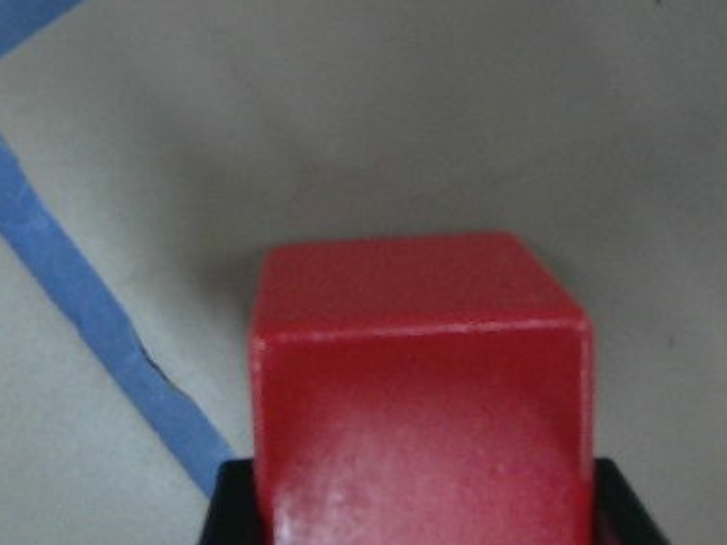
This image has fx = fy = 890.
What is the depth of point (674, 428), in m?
0.185
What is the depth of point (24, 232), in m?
0.168
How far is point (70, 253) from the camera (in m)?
0.170
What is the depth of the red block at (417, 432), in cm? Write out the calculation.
Real span: about 4.8 cm
Edge pixels: (256, 440), (588, 424)
Apparent span = sqrt((588 - 256)^2 + (440 - 424)^2) = 332 px
Depth = focal length * real span / apparent span = 890 * 4.8 / 332 = 12.9 cm
